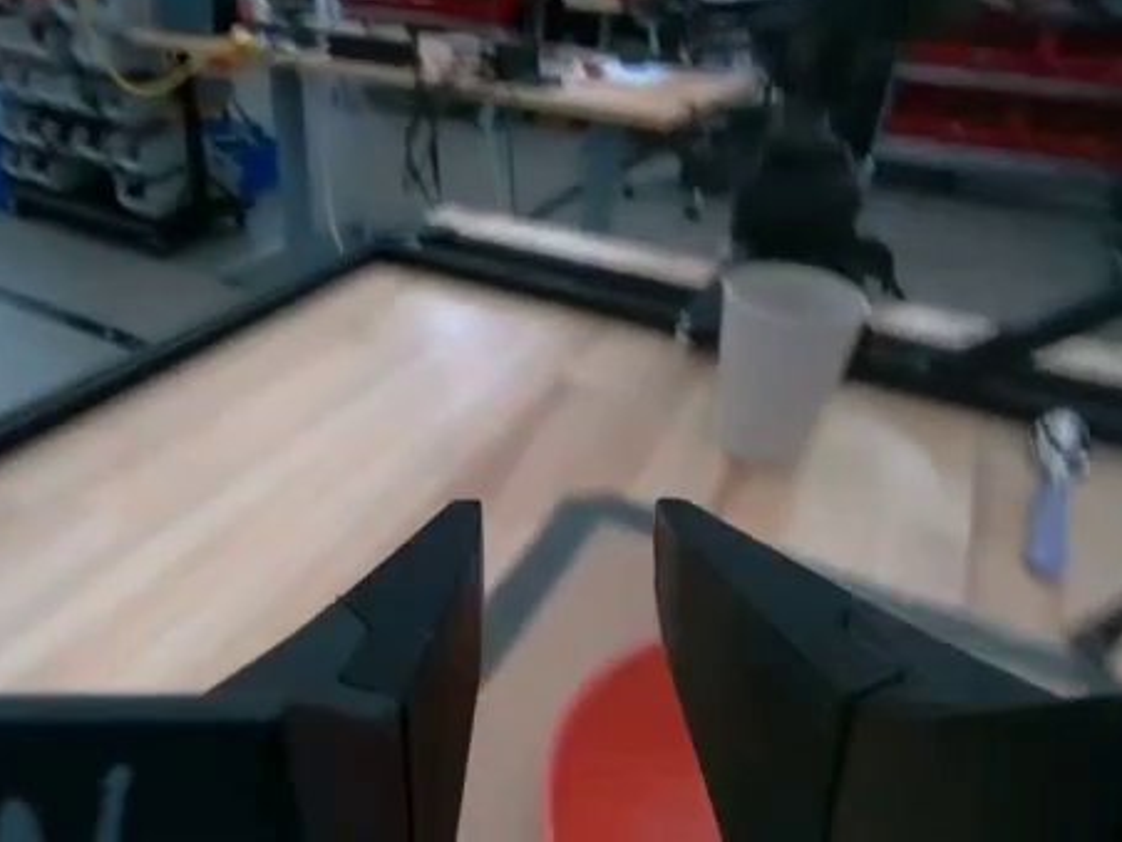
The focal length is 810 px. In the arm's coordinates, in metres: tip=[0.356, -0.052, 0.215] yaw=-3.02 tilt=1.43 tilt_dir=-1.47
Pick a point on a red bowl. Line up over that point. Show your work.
Red bowl: pixel (624, 763)
Going straight down, the gripper lands: below the picture
Gap right in the picture ≈ 0.052 m
Gap up in the picture ≈ 0.107 m
Picture right, in the arm's axes = (cos(yaw), sin(yaw)) = (cos(-3.02), sin(-3.02)) = (-0.993, -0.121)
Picture up, in the arm's axes = (-sin(yaw), cos(yaw)) = (0.121, -0.993)
Move = gap right × picture right + gap up × picture up = 0.052 × (-0.993, -0.121) + 0.107 × (0.121, -0.993) = (-0.039, -0.113) m
Goal = tip + move = (0.356, -0.052) + (-0.039, -0.113) = (0.317, -0.165) m
Distance to move = √((-0.039)² + (-0.113)²) = 0.120 m
Lined up before moving (within 0.02 m)? 0.120 ≥ 0.02, so no
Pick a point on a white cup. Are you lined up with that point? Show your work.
White cup: pixel (788, 361)
Going straight down, the gripper lands: below the picture
Gap right in the picture ≈ 0.168 m
Gap up in the picture ≈ 0.336 m
Picture right, in the arm's axes = (cos(yaw), sin(yaw)) = (cos(-3.02), sin(-3.02)) = (-0.993, -0.121)
Picture up, in the arm's axes = (-sin(yaw), cos(yaw)) = (0.121, -0.993)
Move = gap right × picture right + gap up × picture up = 0.168 × (-0.993, -0.121) + 0.336 × (0.121, -0.993) = (-0.126, -0.354) m
Goal = tip + move = (0.356, -0.052) + (-0.126, -0.354) = (0.230, -0.406) m
Distance to move = √((-0.126)² + (-0.354)²) = 0.376 m
Lined up (within 0.02 m)? 0.376 ≥ 0.02, so no
